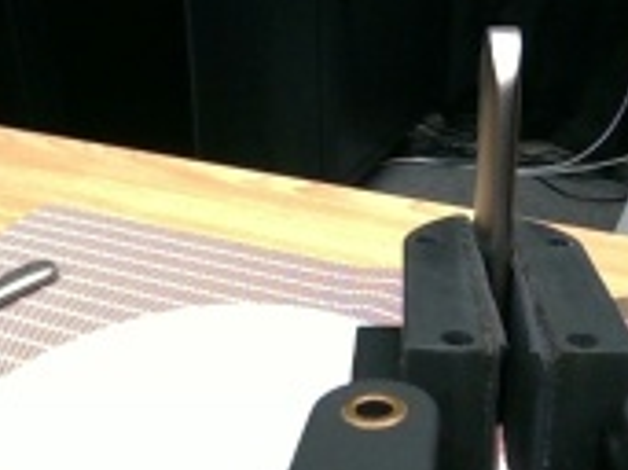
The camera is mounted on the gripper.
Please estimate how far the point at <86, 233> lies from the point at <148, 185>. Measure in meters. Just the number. 0.065
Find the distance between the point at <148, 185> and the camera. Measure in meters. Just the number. 0.523
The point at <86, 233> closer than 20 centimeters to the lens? nope
